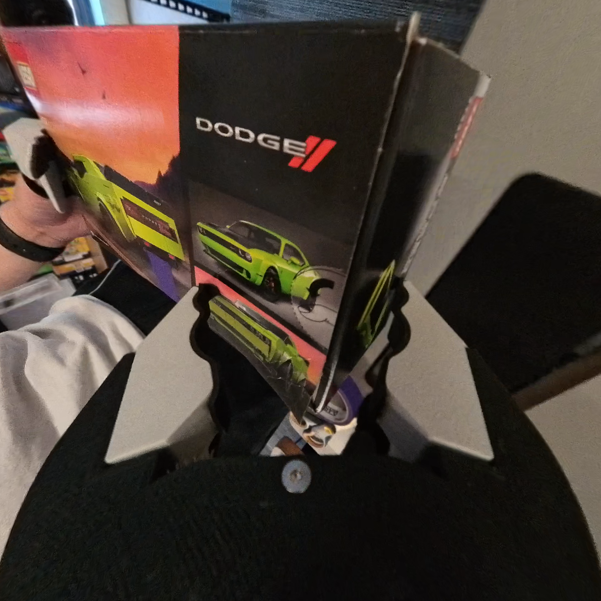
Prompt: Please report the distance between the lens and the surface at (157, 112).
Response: The depth is 10.6 cm.

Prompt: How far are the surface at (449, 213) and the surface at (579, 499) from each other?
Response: It comes to 26.7 cm.

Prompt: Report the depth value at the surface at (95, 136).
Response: Looks like 14.6 cm.

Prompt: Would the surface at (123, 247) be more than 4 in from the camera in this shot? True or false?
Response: True

